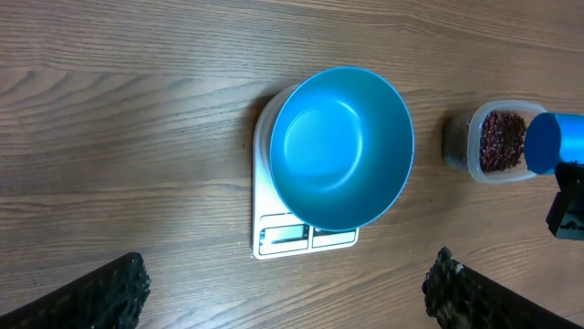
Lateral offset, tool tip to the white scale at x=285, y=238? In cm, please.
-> left 1.0 centimetres
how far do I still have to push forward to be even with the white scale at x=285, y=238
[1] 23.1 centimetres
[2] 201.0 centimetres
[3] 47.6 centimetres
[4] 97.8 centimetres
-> 1
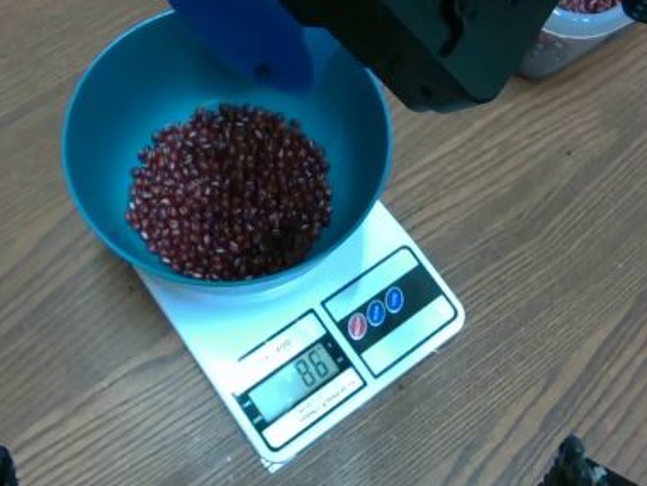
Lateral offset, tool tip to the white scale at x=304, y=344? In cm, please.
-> right 1.0 centimetres
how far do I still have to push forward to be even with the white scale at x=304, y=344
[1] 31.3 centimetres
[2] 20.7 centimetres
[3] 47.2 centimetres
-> 2
